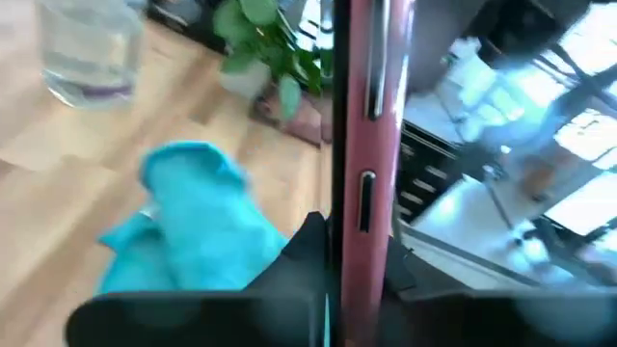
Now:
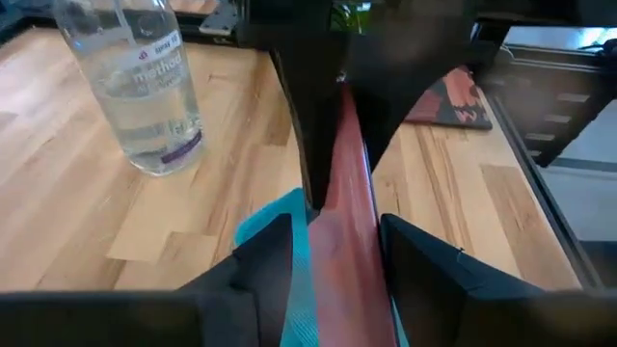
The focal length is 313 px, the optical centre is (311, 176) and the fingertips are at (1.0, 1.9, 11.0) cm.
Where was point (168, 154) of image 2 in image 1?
[90, 89]
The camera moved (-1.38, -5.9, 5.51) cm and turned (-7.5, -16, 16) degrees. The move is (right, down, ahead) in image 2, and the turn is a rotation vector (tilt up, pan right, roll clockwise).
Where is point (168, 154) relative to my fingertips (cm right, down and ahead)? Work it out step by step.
Match in image 1: (90, 89)
Lens distortion: small
Without the rotation = (90, 89) rotated by (7.5, 16, -16) degrees = (179, 106)
Shift in y = 106 − 154 = -48 px
Pixels from centre = 106 − 176 = -70 px
Depth = (focal length × move down − pixels from centre × move ahead) ÷ shift = (313 × (-5.9) − (-70) × 5.51) ÷ (-48) = (-1846.7 − (-385.7)) ÷ (-48) = -1461 ÷ (-48) = 30.4 cm
Right of the camera = (x − centre x) × depth ÷ focal length = (168 − 311) × 30.4 ÷ 313 = -13.9 cm
Down from the camera = (y − centre y) × depth ÷ focal length = (154 − 176) × 30.4 ÷ 313 = -2.1 cm
Offset = (right, down, depth) − fingertips = (-13.9, -2.1, 30.4) − (1.0, 1.9, 11.0) = (-14.9, -4.0, 19.4) cm
Between the fingers? no
